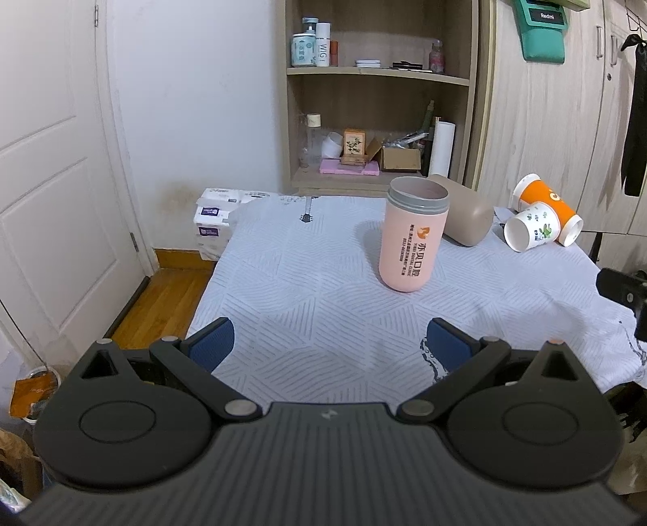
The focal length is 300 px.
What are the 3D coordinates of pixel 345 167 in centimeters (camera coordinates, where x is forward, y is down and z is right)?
(86.2, -24.5, 5.7)

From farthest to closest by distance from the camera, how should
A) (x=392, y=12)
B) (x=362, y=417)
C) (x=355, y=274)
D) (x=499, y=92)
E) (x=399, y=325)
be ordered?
1. (x=392, y=12)
2. (x=499, y=92)
3. (x=355, y=274)
4. (x=399, y=325)
5. (x=362, y=417)

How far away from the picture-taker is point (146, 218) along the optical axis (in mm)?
1306

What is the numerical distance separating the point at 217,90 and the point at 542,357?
121.3 cm

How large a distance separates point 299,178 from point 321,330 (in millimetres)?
626

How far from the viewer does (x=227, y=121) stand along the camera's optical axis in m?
1.053

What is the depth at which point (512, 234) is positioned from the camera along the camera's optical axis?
394mm

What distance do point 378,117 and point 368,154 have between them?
0.157 metres

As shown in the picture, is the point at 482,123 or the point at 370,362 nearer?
the point at 370,362

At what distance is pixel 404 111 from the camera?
91.6 centimetres

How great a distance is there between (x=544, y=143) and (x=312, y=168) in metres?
0.675

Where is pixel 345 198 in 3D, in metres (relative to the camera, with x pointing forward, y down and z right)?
(0.515, -0.091, 0.032)

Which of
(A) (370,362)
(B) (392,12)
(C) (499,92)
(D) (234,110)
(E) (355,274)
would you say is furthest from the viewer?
(D) (234,110)

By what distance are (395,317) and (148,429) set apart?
0.890 feet

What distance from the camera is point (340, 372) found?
243 mm

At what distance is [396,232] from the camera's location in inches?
11.09

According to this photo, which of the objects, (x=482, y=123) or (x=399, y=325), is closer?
(x=399, y=325)

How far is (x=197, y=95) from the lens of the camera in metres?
0.989

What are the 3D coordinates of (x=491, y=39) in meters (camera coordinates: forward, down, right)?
(0.495, -0.494, 0.386)

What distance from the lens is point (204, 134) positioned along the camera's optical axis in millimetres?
1080

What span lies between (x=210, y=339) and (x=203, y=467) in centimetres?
8.0

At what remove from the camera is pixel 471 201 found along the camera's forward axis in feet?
1.216
